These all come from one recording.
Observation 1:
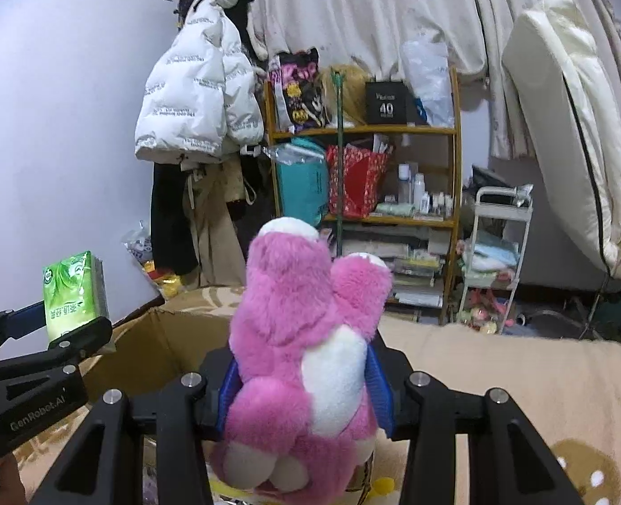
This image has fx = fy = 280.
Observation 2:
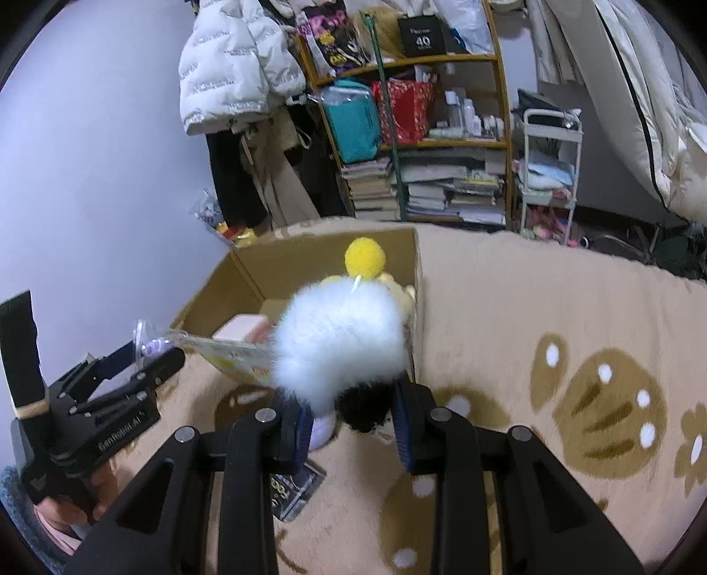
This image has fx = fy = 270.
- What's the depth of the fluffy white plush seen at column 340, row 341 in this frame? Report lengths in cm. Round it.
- about 10 centimetres
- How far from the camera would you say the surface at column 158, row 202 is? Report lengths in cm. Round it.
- about 92 centimetres
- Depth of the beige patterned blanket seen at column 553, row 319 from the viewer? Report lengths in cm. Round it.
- about 27 centimetres
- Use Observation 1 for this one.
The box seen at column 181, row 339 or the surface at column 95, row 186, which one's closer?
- the box seen at column 181, row 339
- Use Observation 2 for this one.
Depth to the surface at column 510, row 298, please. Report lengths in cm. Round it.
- about 31 centimetres
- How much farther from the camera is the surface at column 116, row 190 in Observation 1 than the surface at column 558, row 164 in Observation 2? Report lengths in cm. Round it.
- 28 centimetres
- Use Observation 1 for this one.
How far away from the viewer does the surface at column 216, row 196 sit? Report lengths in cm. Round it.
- about 103 centimetres
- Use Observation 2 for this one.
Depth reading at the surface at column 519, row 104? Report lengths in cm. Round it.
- about 55 centimetres
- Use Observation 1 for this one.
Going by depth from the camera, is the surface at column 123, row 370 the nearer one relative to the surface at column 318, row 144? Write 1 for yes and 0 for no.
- 1
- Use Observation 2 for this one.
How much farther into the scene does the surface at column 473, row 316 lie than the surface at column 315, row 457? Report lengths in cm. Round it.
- about 7 centimetres
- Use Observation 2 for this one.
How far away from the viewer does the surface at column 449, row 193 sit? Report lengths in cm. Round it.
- about 100 centimetres
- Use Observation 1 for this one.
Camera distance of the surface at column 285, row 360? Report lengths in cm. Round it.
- about 9 centimetres
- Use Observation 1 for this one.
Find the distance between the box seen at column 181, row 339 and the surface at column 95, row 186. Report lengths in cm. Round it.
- about 100 centimetres
